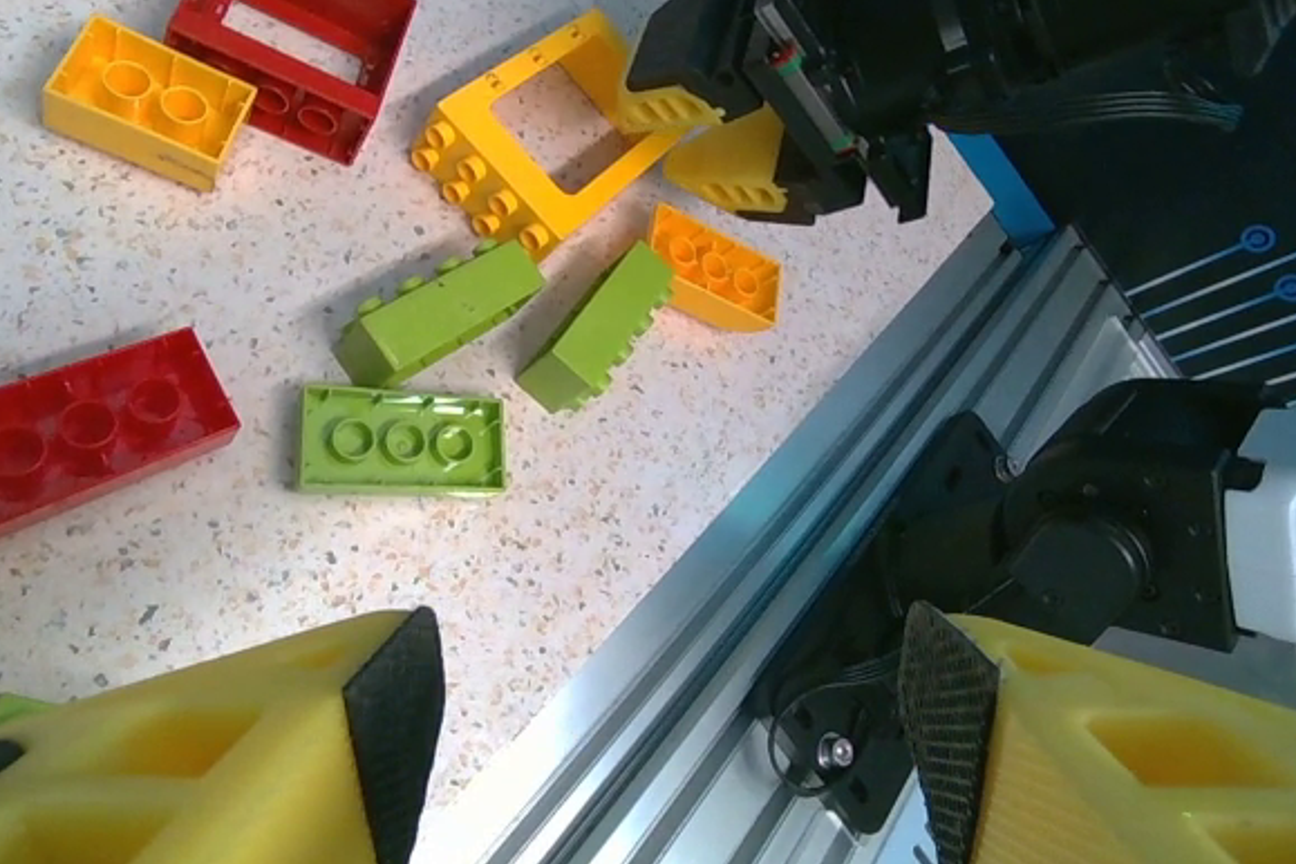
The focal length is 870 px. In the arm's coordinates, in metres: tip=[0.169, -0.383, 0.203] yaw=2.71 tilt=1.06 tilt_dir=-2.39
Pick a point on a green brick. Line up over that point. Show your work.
Green brick: at (569, 372)
Going straight down, the gripper lands at: (283, 727)
Offset right in the picture ≈ 0.063 m
Offset up in the picture ≈ 0.110 m
Picture right, in the arm's axes = (cos(yaw), sin(yaw)) = (cos(2.71), sin(2.71)) = (-0.908, 0.418)
Picture up, in the arm's axes = (-sin(yaw), cos(yaw)) = (-0.418, -0.908)
Move = offset right × picture right + offset up × picture up = 0.063 × (-0.908, 0.418) + 0.110 × (-0.418, -0.908) = (-0.103, -0.074) m
New position = tip + move = (0.169, -0.383) + (-0.103, -0.074) = (0.066, -0.457) m
Length of the move = √((-0.103)² + (-0.074)²) = 0.127 m
Lined up to begin with (within 0.02 m)? 0.127 ≥ 0.02, so no
